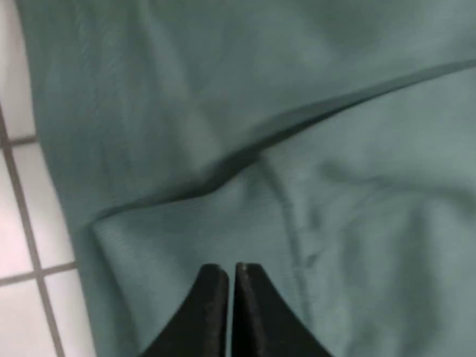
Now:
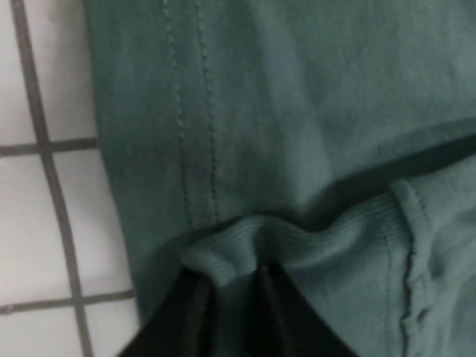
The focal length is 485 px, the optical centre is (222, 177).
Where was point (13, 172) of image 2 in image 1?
out of view
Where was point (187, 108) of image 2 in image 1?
[108, 105]
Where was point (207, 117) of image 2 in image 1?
[125, 111]
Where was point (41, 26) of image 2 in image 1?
out of view
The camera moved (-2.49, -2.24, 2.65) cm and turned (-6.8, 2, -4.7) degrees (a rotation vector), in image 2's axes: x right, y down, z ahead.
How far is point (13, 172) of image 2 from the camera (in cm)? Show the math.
In image 1: out of view, so can't triangulate
Depth ~ 10.1 cm
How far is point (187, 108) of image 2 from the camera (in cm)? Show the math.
In image 1: (108, 105)
Lens distortion: small
Corrected for the turn = (108, 105) rotated by (6.8, -2, 4.7) degrees = (96, 34)
Shift in x = 96 - 187 = -91 px
Pixels from centre = 96 - 222 = -126 px
Depth = (focal length * move right - pixels from centre * move ahead) / shift = (485 * (-2.49) - (-126) * 2.65) / (-91) = (-1207.65 - (-333.9)) / (-91) = -873.75 / (-91) = 9.6 cm
